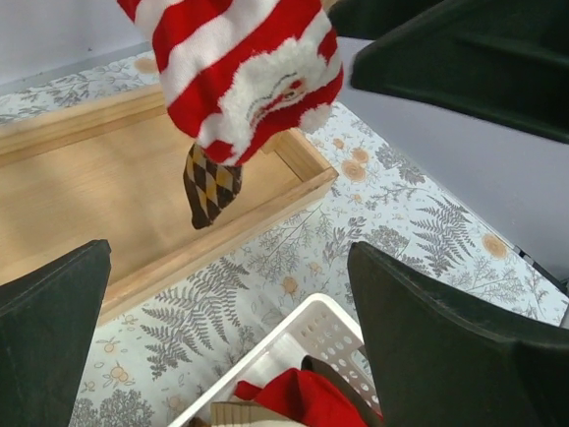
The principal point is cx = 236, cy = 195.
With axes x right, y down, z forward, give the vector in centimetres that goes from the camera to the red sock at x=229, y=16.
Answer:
-0.3, -6.6, 15.5
